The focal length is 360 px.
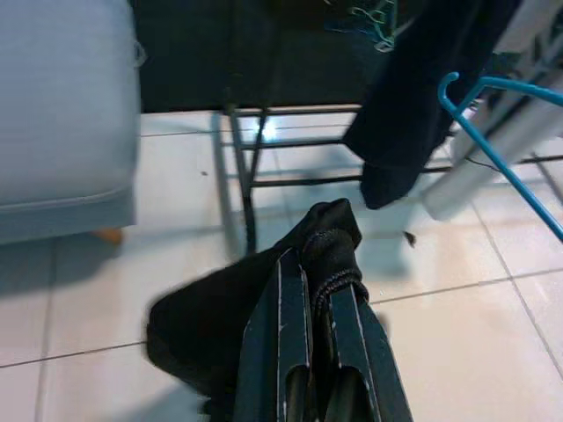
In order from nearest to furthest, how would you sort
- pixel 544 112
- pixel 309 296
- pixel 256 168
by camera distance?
pixel 309 296, pixel 544 112, pixel 256 168

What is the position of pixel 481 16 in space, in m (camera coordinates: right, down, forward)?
(0.235, -0.226, 0.416)

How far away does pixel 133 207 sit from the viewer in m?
0.666

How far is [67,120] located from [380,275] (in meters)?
0.710

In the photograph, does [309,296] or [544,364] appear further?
[544,364]

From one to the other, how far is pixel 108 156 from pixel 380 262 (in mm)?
641

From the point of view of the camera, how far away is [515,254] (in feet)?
3.137

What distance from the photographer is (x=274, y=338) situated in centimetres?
6.8

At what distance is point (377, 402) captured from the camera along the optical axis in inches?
2.46

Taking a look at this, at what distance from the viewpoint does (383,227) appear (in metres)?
0.928

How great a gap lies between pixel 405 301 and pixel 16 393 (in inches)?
31.45

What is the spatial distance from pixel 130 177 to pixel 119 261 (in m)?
0.325

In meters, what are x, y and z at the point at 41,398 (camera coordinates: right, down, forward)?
(-0.434, 0.345, 0.642)

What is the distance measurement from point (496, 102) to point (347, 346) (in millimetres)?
636

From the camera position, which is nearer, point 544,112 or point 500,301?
point 544,112

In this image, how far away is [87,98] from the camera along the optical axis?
1.890 ft

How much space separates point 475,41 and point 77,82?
0.598 m

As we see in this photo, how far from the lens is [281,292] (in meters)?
0.078

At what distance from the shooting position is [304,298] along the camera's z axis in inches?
3.11

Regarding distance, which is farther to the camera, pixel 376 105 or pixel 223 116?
pixel 223 116

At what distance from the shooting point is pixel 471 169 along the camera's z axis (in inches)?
24.25

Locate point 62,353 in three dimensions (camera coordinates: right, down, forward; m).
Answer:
(-0.423, 0.281, 0.683)

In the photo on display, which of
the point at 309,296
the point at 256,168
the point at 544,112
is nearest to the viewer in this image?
the point at 309,296
